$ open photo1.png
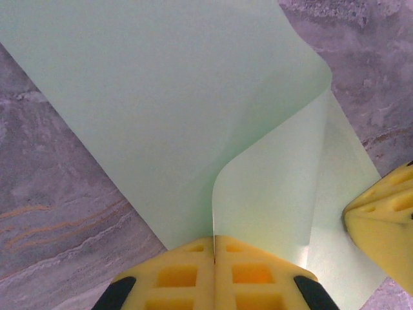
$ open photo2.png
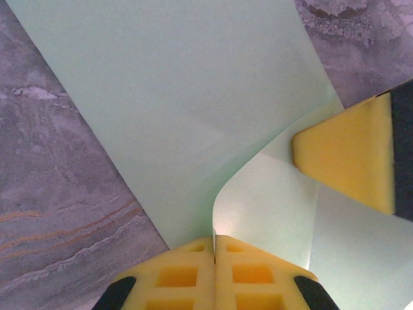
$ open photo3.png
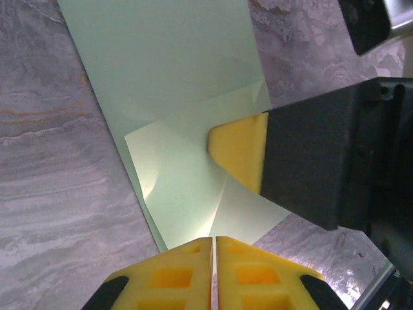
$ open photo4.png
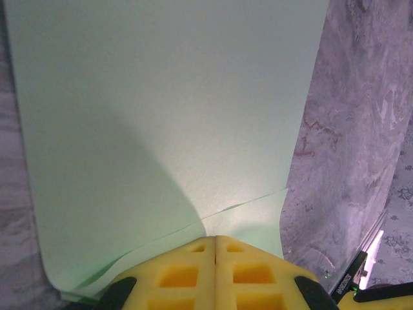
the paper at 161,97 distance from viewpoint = 6.3 centimetres.
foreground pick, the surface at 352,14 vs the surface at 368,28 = The surface at 352,14.
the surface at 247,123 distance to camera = 9.1 centimetres.
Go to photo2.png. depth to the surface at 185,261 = 7.2 centimetres.
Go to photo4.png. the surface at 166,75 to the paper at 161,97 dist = 0.6 centimetres.
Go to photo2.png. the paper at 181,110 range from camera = 9.2 centimetres.
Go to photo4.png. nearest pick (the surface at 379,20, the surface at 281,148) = The surface at 281,148.
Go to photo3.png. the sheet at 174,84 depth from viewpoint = 12.5 centimetres.
